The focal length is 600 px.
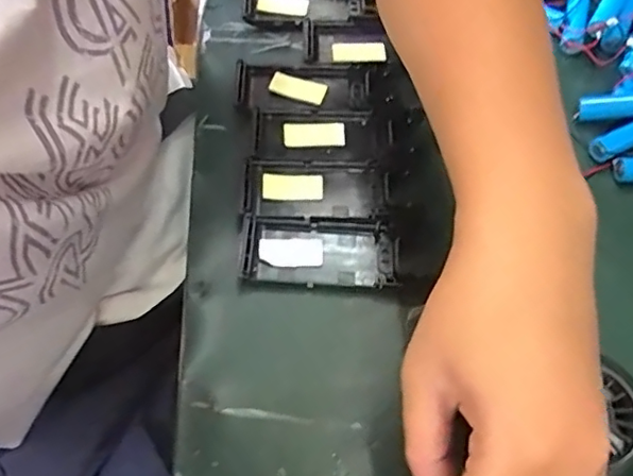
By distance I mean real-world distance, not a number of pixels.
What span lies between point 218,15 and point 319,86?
100 millimetres

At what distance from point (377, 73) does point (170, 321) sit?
21.5cm

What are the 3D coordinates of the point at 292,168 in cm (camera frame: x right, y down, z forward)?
(-1.4, -4.1, 35.1)

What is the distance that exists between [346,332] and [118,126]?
0.489ft

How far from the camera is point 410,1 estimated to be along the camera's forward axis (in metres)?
0.275

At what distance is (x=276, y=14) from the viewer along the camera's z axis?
415mm

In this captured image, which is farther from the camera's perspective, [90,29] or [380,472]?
[380,472]

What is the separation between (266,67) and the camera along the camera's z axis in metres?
0.391

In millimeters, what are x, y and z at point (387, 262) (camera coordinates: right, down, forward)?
(39, 14, 328)

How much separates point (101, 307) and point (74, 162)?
13.7 cm

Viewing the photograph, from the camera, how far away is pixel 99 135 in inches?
10.31

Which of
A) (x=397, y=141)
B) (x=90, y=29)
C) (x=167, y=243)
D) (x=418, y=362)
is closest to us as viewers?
(x=418, y=362)

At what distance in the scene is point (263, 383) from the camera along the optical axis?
11.65 inches

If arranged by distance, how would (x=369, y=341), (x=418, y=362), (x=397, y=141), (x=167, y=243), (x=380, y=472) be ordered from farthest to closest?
(x=167, y=243)
(x=397, y=141)
(x=369, y=341)
(x=380, y=472)
(x=418, y=362)

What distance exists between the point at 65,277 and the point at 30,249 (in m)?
0.039

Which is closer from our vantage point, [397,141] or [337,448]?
[337,448]

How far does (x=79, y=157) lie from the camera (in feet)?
0.851

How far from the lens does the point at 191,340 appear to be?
0.305 metres

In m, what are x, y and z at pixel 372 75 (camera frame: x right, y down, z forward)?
(0.036, -0.104, 0.382)

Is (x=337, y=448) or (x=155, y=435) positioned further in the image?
(x=155, y=435)

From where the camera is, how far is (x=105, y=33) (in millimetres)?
250

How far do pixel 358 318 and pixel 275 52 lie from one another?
7.69 inches

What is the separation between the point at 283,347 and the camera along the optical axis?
305 mm
